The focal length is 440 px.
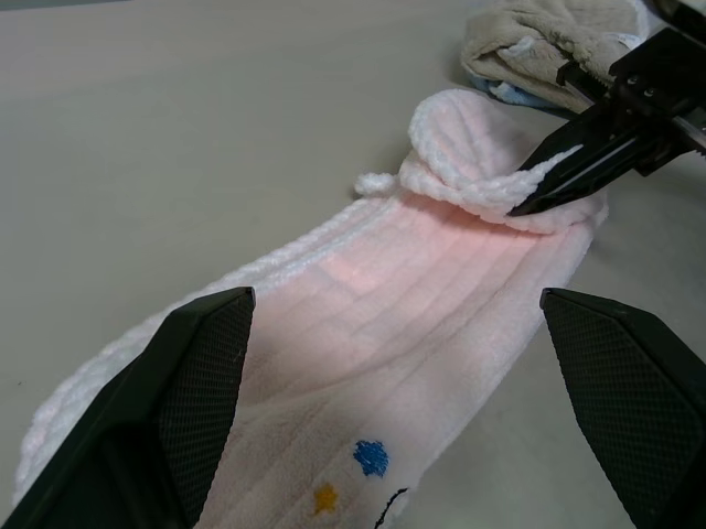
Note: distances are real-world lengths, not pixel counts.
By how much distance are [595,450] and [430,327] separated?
11.0 centimetres

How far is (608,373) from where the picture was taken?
78mm

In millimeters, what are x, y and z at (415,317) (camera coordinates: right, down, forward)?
(28, 23, 195)

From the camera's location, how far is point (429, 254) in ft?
0.732

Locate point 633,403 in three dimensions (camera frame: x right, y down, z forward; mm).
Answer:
(46, 23, 71)

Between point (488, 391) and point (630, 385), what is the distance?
0.349 feet

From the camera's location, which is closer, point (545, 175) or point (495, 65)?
point (545, 175)

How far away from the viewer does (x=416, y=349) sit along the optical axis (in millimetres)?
178

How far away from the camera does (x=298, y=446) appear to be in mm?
137

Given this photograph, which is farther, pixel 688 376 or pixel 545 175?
pixel 545 175

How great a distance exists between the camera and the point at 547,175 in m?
0.211

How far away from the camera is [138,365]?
0.067 meters

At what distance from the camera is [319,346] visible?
173 mm

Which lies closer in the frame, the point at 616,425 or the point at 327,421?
the point at 616,425

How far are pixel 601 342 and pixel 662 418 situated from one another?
0.061ft

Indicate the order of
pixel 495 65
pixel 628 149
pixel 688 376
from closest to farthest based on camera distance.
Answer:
pixel 688 376 → pixel 628 149 → pixel 495 65

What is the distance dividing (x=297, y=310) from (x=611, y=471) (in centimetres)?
13.2

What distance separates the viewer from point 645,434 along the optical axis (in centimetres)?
6.8

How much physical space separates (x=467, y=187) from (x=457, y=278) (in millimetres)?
45

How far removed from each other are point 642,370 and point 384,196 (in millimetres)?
188

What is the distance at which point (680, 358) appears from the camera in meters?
0.067

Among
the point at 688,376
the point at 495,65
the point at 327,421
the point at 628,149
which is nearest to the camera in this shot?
the point at 688,376

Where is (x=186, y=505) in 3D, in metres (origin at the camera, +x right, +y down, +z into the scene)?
(-0.026, 0.037, 0.067)
